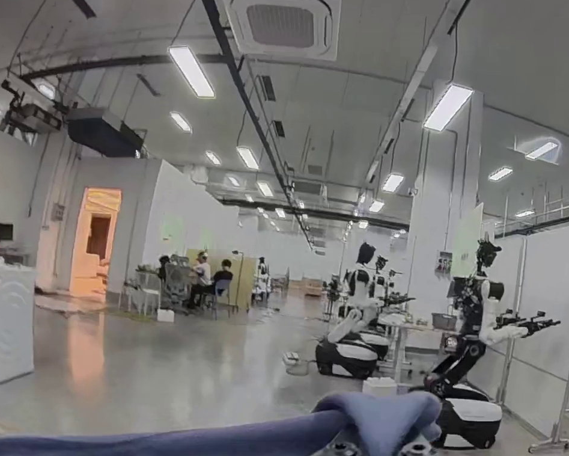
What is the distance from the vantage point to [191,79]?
452.0cm

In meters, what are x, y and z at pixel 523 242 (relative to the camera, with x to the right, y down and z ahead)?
(2.327, 0.066, 2.801)

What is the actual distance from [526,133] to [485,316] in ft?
22.608

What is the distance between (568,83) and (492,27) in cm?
196.0

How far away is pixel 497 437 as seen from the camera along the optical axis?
195.7cm

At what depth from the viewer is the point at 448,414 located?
1851 mm

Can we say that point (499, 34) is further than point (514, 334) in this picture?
Yes

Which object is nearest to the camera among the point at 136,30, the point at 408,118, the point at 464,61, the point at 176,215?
the point at 464,61

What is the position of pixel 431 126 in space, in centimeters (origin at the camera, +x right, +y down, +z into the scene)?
(202.8, -155.2, 456.2)

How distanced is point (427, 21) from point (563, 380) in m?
5.369

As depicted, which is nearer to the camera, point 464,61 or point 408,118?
point 464,61

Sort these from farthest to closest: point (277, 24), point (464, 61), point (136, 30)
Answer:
point (136, 30) > point (464, 61) > point (277, 24)

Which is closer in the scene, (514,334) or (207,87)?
(514,334)

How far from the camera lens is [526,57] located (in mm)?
4422

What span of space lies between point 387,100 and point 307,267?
438.8 centimetres

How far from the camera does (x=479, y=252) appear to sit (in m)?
2.268

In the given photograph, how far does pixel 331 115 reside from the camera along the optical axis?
8.300 m

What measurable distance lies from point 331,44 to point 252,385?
340.6 centimetres

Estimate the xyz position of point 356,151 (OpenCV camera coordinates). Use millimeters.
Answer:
(1909, -2174, 9371)

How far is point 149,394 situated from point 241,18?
11.012 ft

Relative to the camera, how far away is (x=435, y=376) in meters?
2.142

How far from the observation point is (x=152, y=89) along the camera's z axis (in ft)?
27.604

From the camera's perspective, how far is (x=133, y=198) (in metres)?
7.363
